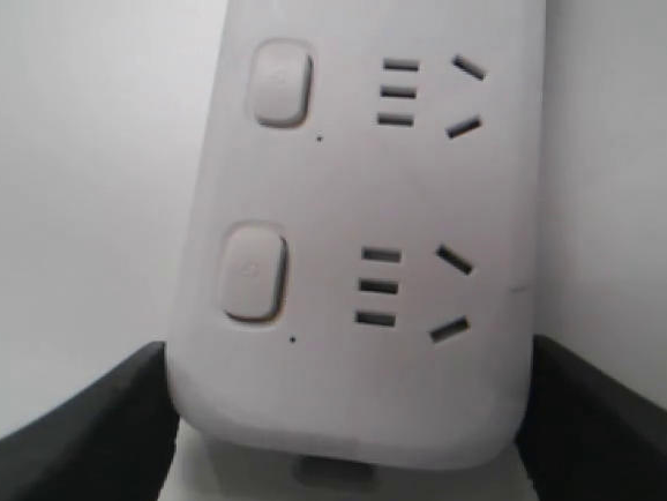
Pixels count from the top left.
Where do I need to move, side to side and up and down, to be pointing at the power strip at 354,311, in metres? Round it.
0.00 right; 0.02 up
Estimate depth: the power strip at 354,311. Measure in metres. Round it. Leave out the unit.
0.11
